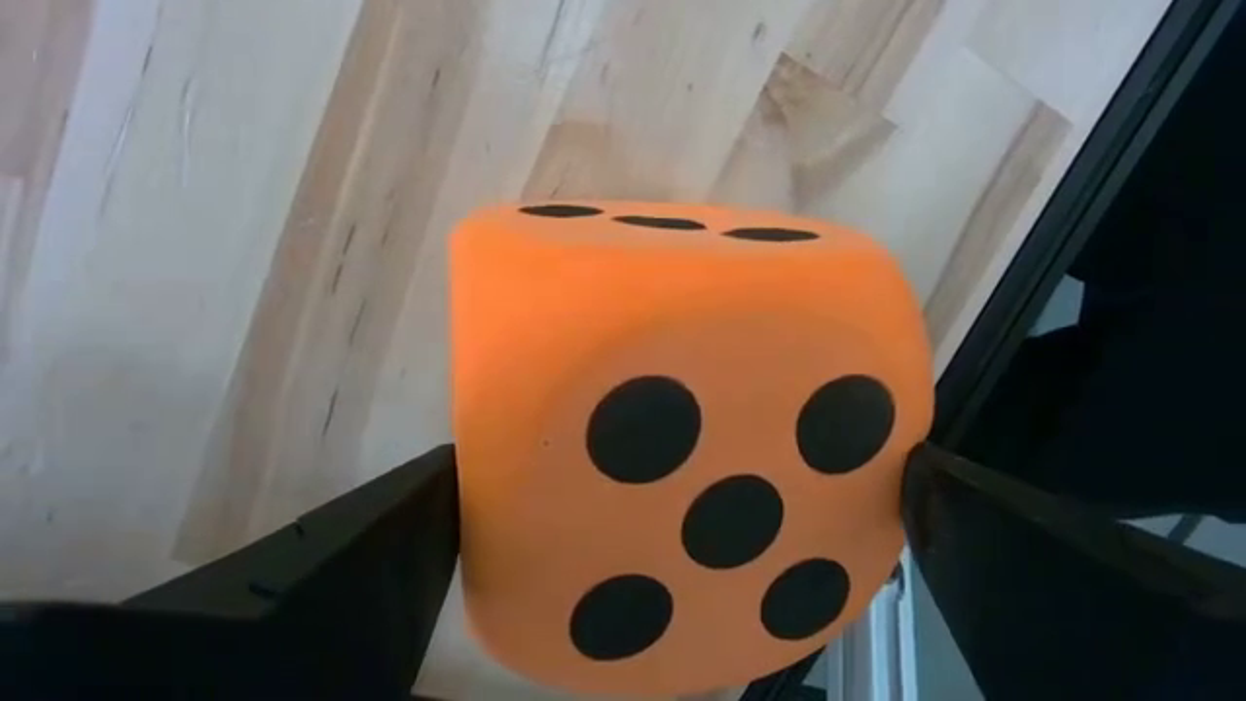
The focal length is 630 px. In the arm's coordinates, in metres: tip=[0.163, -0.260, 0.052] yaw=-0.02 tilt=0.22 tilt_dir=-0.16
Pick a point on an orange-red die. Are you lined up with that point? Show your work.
Orange-red die: pixel (694, 392)
Where the gripper would land: (686, 465)
Offset right in the picture ≈ -0.003 m
Offset up in the picture ≈ 0.021 m
Picture right, in the arm's axes = (cos(yaw), sin(yaw)) = (cos(-0.02), sin(-0.02)) = (1.000, -0.020)
Picture up, in the arm's axes = (-sin(yaw), cos(yaw)) = (0.020, 1.000)
Move = offset right × picture right + offset up × picture up = -0.003 × (1.000, -0.020) + 0.021 × (0.020, 1.000) = (-0.003, 0.021) m
New position = tip + move = (0.163, -0.260) + (-0.003, 0.021) = (0.160, -0.239) m
Length of the move = √((-0.003)² + 0.021²) = 0.021 m
Lined up (within 0.02 m)? 0.021 ≥ 0.02, so no
